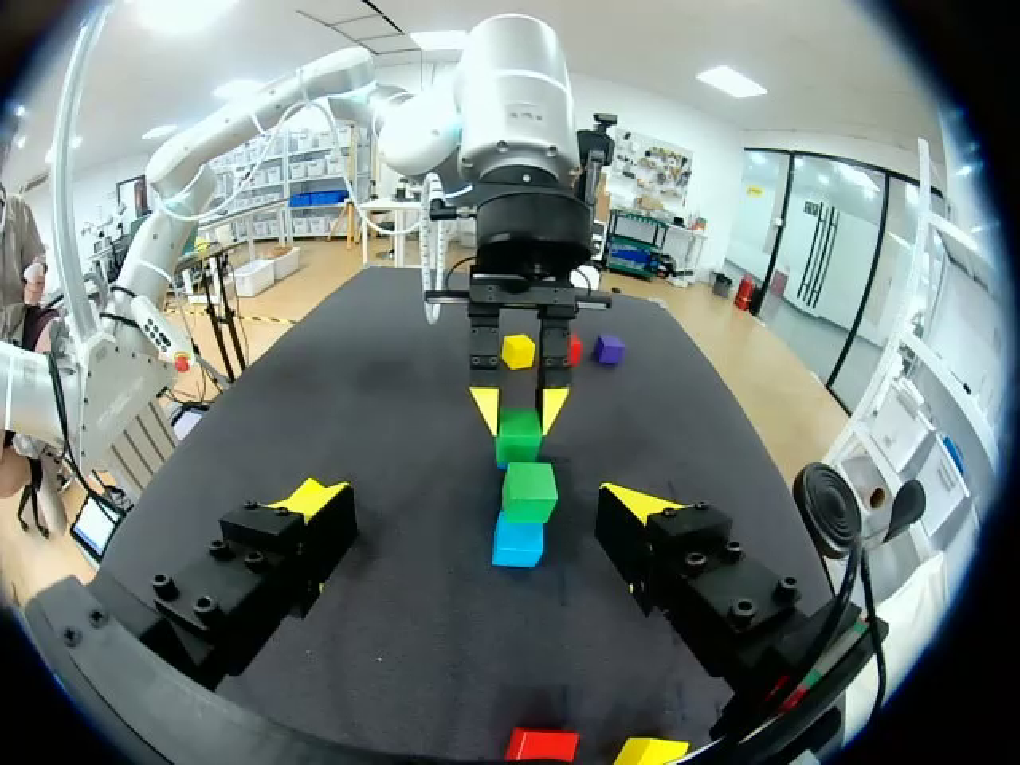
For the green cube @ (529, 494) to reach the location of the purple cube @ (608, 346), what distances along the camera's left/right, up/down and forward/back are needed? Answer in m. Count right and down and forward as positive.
[0.137, -0.108, 0.241]

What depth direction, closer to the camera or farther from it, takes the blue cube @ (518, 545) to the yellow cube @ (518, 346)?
farther

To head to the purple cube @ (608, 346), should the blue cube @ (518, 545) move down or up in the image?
up

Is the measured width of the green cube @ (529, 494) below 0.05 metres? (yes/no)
yes

